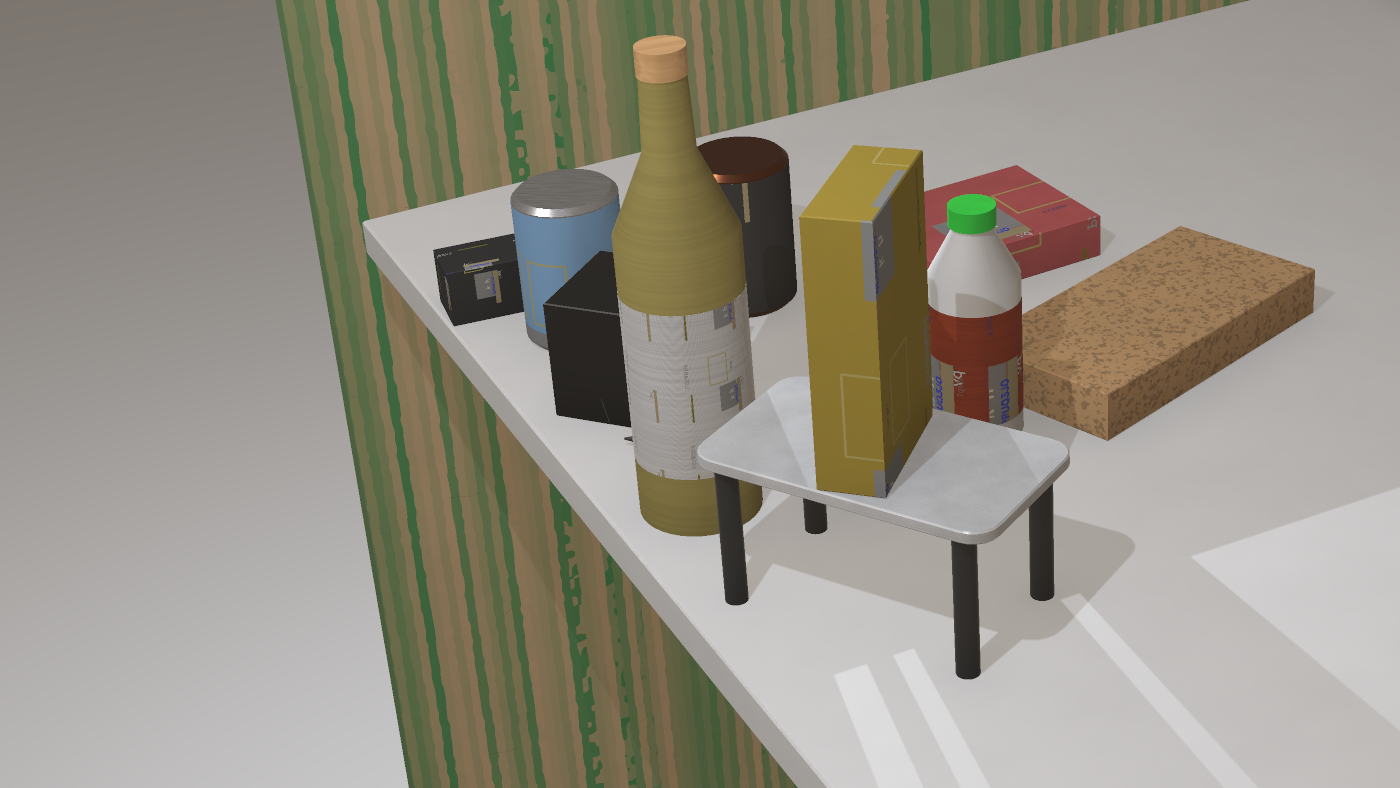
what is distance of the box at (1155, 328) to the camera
About 5.3ft.
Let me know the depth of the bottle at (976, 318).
About 5.0ft.
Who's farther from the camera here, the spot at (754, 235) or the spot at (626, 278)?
The spot at (754, 235).
